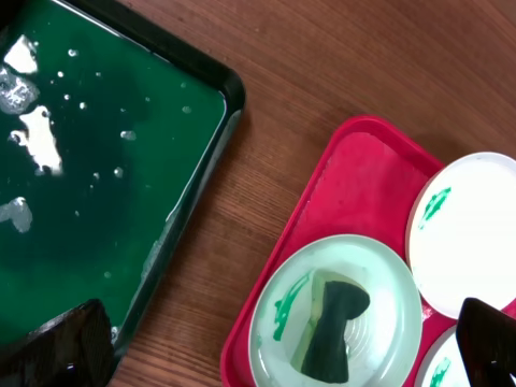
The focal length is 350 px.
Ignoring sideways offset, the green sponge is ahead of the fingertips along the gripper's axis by 18 centimetres.
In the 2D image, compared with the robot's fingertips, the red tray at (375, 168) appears higher.
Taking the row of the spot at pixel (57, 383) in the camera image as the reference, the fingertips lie above it.
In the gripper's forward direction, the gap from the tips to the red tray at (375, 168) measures 27 centimetres.
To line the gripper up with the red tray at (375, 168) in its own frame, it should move 9 centimetres to the right and 6 centimetres down.
